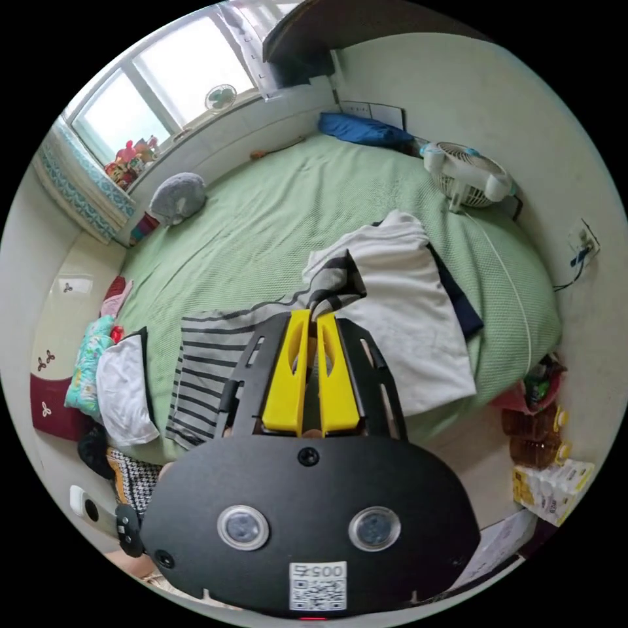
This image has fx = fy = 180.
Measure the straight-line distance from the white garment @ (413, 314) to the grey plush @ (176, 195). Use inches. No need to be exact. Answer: Taking depth into account, the white garment @ (413, 314) and the grey plush @ (176, 195) are 52 inches apart.
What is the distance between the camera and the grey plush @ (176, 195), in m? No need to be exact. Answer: In camera coordinates, the grey plush @ (176, 195) has a depth of 0.76 metres.
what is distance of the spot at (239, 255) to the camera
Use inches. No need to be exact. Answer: From the viewpoint of this photo, the spot at (239, 255) is 22 inches away.
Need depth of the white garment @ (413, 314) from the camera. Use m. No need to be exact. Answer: Along the camera's viewing axis, the white garment @ (413, 314) is 0.30 metres out.
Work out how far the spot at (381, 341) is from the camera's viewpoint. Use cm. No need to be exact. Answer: The z-distance from the camera to the spot at (381, 341) is 29 centimetres.
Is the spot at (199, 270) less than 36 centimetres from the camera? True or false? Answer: false
